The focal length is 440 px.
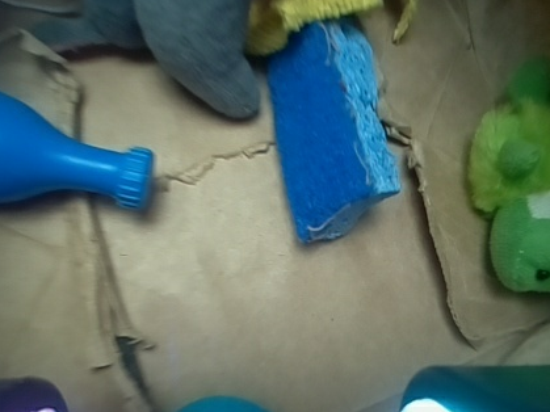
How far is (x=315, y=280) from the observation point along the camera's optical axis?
5.57 inches

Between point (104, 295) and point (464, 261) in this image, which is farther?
point (464, 261)

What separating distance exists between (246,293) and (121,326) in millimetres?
40

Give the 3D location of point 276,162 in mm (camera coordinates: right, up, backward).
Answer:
(0, 15, -148)

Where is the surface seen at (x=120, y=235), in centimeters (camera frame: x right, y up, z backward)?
(-4.8, -0.9, -13.2)

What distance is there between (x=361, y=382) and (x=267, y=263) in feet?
0.16

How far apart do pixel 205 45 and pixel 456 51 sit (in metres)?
0.10

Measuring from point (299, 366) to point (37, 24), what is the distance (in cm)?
14.1

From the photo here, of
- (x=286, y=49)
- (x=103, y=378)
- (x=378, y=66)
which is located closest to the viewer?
(x=103, y=378)

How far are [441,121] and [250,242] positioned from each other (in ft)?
0.28

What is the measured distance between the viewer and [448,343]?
0.478 feet

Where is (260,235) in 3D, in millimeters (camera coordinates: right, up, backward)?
(-5, -9, -141)

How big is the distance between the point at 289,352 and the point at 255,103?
81 mm

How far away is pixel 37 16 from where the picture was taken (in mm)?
139

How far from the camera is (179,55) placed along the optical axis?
0.12 meters

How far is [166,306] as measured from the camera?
129 mm

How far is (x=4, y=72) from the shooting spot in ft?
0.44

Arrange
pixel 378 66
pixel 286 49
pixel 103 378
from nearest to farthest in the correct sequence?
pixel 103 378, pixel 286 49, pixel 378 66

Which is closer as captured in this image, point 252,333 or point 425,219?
point 252,333

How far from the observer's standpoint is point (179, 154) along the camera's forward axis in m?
0.14

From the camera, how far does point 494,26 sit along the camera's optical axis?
177mm

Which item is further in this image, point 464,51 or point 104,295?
point 464,51

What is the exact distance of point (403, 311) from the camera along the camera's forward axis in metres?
0.14
